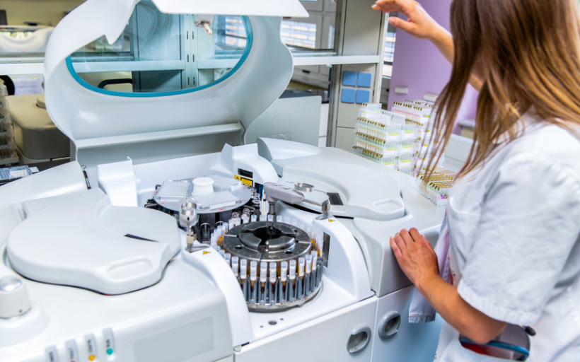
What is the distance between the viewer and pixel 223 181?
1.37 m

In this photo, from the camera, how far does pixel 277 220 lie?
1.25 meters

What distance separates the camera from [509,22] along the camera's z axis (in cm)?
69

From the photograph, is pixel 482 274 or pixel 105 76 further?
pixel 105 76

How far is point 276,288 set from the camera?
1.01 metres

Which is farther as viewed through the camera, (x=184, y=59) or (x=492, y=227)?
(x=184, y=59)

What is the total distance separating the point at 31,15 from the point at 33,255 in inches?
122

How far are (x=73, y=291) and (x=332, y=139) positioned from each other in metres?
1.43

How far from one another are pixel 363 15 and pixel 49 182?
1351mm

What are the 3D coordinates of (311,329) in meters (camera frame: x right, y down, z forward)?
(0.05, 0.33, 1.00)

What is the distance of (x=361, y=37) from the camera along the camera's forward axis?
187 centimetres

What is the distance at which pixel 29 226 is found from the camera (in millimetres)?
961

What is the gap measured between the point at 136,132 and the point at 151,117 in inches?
2.9

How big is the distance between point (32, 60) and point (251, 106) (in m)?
0.70

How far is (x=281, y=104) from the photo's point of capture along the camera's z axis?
1777 mm

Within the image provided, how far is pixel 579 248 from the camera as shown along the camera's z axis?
29.3 inches

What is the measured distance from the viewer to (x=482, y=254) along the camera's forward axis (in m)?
0.73

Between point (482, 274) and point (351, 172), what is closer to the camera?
point (482, 274)

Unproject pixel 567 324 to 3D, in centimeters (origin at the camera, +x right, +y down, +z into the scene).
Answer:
(49, 26, 78)

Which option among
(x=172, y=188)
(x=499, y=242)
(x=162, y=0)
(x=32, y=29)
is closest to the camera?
(x=499, y=242)

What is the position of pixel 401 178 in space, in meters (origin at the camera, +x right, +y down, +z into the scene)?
(0.38, -0.01, 1.49)

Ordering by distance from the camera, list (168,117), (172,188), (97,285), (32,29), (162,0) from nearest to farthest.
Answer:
(97,285)
(162,0)
(172,188)
(168,117)
(32,29)

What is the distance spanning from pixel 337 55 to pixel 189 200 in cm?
103
